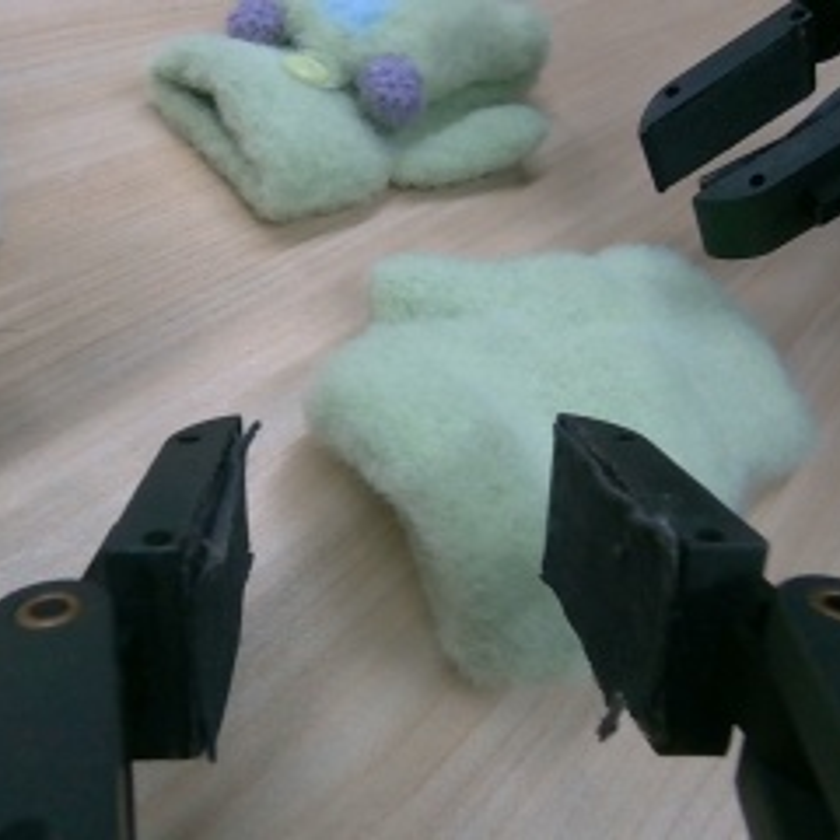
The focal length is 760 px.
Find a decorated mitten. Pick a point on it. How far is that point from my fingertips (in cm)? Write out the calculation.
Where the fingertips would meet: pixel (407, 470), depth ≈ 11.4 cm
Decorated mitten: pixel (351, 96), depth ≈ 18.7 cm
Forward = object depth − fingertip depth = 18.7 − 11.4 = 7.3 cm
Right of the fingertips ≈ -0.8 cm
Down from the fingertips ≈ -8.8 cm
Distance = √(forward² + right² + down²) = √(7.3² + (-0.8)² + (-8.8)²) = 11.5 cm
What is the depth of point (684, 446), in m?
0.130
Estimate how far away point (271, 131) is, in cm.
16.6
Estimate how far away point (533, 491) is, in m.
0.110
